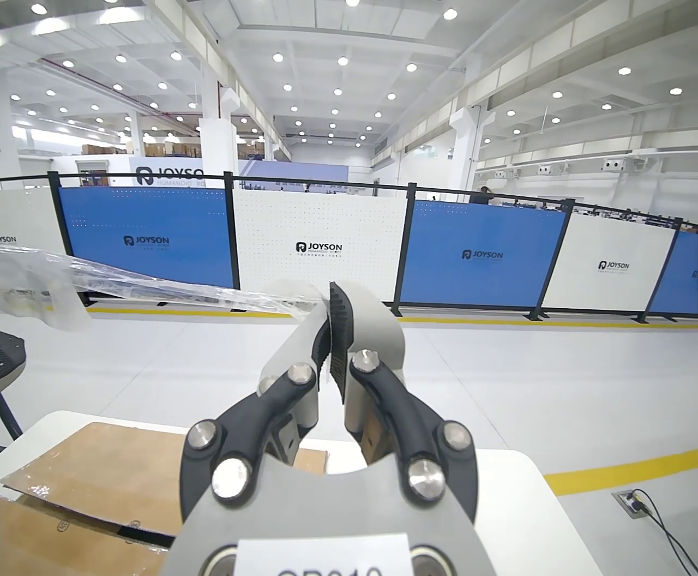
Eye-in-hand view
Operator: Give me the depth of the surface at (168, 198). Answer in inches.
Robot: 84.1in
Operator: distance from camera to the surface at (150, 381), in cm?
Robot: 151.7cm
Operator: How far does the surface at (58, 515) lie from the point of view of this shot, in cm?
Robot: 21.6cm
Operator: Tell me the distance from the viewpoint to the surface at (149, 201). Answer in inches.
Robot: 84.1in
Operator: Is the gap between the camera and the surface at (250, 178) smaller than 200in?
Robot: yes
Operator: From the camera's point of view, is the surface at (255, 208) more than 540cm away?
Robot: no
